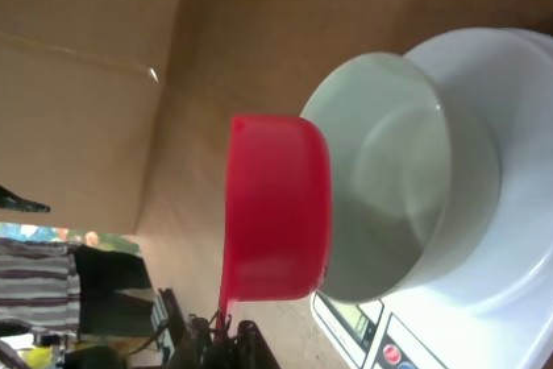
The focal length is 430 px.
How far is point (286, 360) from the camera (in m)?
0.392
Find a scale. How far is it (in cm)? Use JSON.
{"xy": [447, 344], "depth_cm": 21.9}
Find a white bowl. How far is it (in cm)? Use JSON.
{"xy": [411, 150], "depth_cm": 23.2}
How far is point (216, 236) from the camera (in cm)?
58.2
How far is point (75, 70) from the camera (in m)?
0.918
